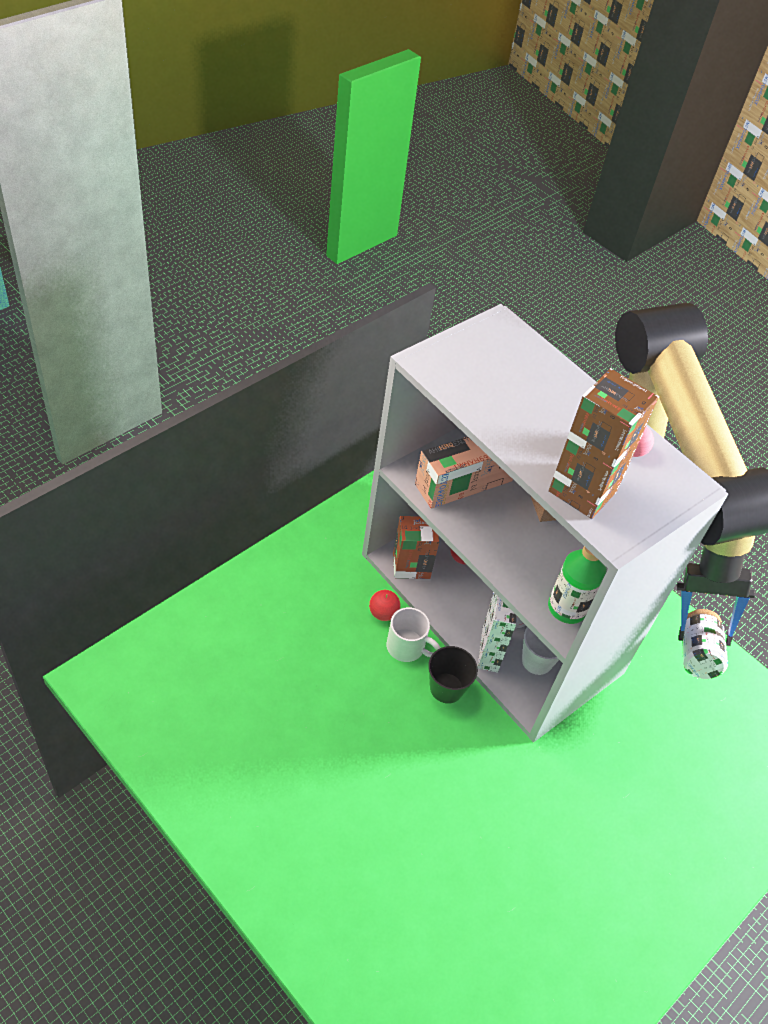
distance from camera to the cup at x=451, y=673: 1.88 m
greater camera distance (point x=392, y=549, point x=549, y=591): point x=392, y=549
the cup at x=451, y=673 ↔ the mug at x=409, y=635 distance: 0.11 m
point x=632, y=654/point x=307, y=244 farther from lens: point x=307, y=244
